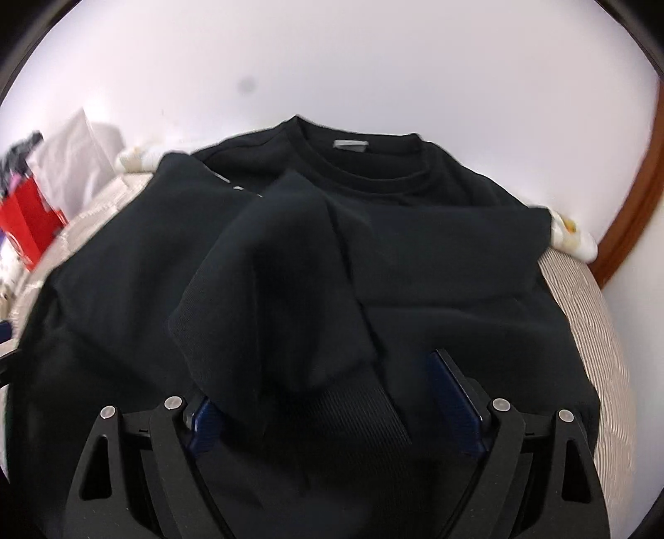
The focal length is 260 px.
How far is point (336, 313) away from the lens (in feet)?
0.433

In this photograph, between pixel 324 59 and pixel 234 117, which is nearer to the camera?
pixel 324 59

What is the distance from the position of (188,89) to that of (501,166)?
48.4cm

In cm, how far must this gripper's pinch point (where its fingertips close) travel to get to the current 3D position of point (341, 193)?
19.1

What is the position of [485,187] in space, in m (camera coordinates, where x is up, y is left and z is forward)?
(0.111, -0.182, 0.255)

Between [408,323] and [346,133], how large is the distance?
23.9cm

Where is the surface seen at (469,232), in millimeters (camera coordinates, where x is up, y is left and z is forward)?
(38, -108, 183)

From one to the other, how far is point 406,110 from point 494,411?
32.7cm

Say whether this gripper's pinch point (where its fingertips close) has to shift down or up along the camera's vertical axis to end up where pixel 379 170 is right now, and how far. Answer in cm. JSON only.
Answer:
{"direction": "up", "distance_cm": 15.8}

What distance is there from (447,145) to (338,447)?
344 millimetres

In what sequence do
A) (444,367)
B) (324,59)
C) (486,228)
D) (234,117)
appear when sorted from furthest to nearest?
(234,117)
(324,59)
(486,228)
(444,367)

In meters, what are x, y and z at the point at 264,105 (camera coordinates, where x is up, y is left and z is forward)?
(0.241, 0.097, 0.284)

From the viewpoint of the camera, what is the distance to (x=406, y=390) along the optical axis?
115 millimetres

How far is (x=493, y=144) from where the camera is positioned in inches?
10.29

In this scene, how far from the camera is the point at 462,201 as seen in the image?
0.265m

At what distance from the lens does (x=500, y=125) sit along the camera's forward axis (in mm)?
239

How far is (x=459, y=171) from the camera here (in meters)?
0.257

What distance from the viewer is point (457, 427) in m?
0.074

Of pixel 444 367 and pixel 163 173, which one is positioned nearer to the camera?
pixel 444 367

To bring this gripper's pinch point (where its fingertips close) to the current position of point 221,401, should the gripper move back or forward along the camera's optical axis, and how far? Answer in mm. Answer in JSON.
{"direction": "back", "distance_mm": 45}

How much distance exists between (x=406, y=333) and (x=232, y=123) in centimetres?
36.6

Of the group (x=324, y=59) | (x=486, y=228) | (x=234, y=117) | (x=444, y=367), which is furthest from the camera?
(x=234, y=117)

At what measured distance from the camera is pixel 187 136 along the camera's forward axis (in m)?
0.324

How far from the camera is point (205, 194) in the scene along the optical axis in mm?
203

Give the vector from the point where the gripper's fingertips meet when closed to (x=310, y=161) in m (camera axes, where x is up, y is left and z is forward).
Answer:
(0.168, 0.028, 0.135)

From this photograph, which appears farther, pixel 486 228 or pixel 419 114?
pixel 419 114

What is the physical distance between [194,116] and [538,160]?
1.722 ft
